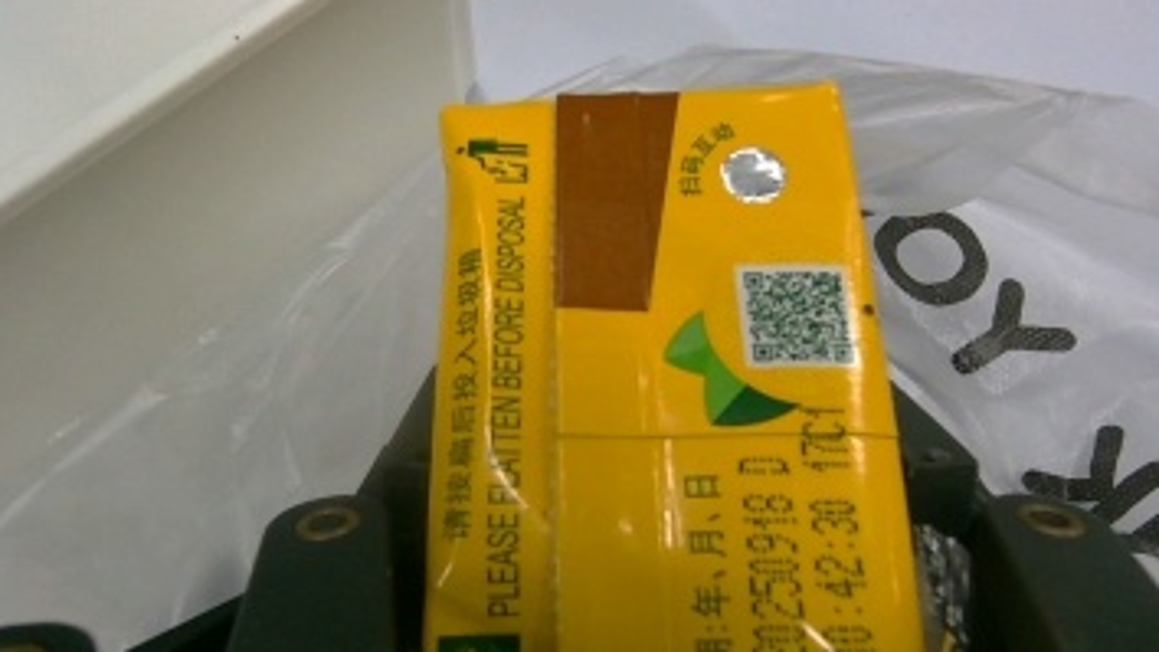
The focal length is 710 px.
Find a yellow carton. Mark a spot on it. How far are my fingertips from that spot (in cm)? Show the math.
Where the fingertips would meet: pixel (663, 421), depth ≈ 11.2 cm
Yellow carton: pixel (672, 620), depth ≈ 6.6 cm
Ahead = object depth − fingertip depth = 6.6 − 11.2 = -4.6 cm
Right of the fingertips ≈ -0.3 cm
Down from the fingertips ≈ 1.6 cm
Distance = √(ahead² + right² + down²) = √((-4.6)² + (-0.3)² + 1.6²) = 4.9 cm
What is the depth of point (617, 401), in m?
0.073
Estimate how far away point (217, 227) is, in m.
0.141
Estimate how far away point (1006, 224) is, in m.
0.180
